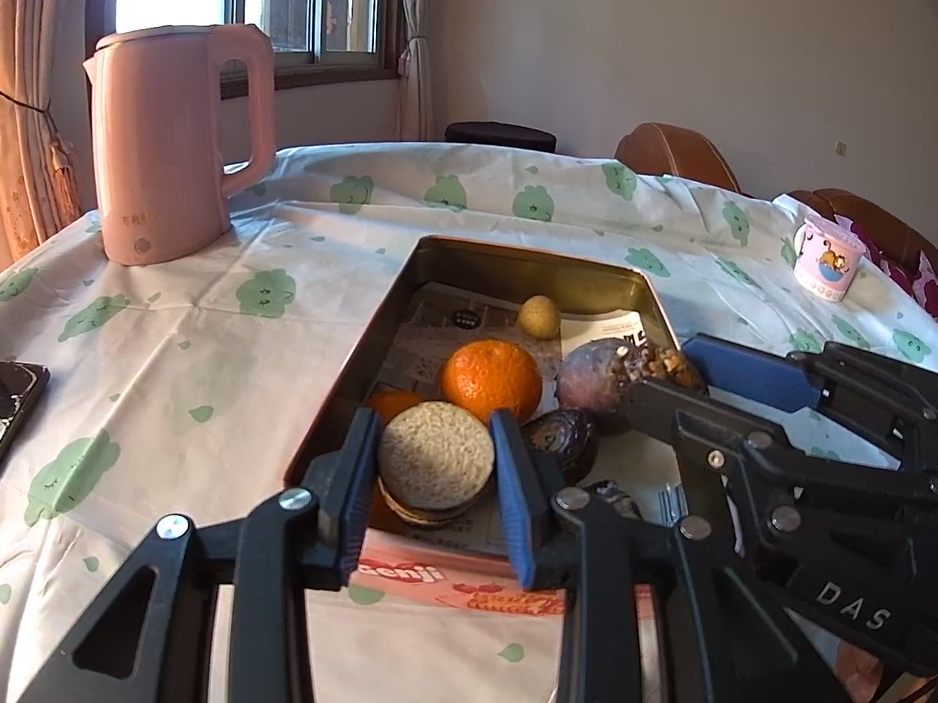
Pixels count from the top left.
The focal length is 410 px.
in this photo, which way does the pink kettle seen at [174, 144] have to slide to end up at the pink metal tin seen at [513, 259]: right or left? -> right
If the gripper fingers can only open to 1 cm, is the small yellow fruit seen at [539, 316] too wide to fit between them? -> yes
How does the pink metal tin seen at [513, 259] compare with the round tan-topped fruit seen at [436, 455] in distance from the camera? Answer farther or closer. -> farther
Which way across the photo must the round tan-topped fruit seen at [436, 455] be dragged so that it reaches the pink kettle seen at [174, 144]? Answer right or left. -> left
What horizontal direction, left or right, takes the pink kettle seen at [174, 144] to the small yellow fruit seen at [539, 316] in this picture? -> right
Relative to the photo, should the pink kettle seen at [174, 144] be pushed down or up so it arrives at the small yellow fruit seen at [539, 316]? -> down
I need the image direction: is the small yellow fruit seen at [539, 316] up or down from the round tan-topped fruit seen at [436, 455] in this shot? -> up
